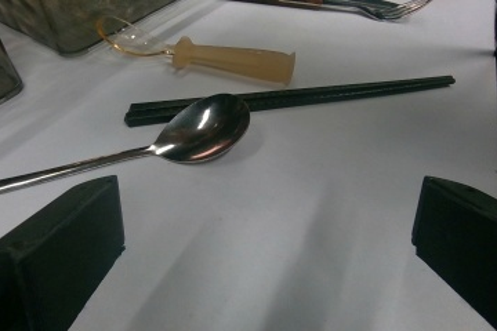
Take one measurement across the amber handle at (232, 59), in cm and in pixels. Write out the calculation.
Real size ≈ 7.7 cm
Endpoints: (175, 51), (292, 68)
Size in the image = √((292 - 175)² + (68 - 51)²) = 118 px
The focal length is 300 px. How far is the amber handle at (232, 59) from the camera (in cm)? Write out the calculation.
Depth = focal length · real size / size in the image = 300 · 7.7 / 118 = 19.6 cm
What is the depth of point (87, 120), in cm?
16.4
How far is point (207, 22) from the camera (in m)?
0.240
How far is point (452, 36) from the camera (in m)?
0.284
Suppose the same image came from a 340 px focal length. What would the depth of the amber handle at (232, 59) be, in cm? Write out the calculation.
Depth = focal length · real size / size in the image = 340 · 7.7 / 118 = 22.2 cm
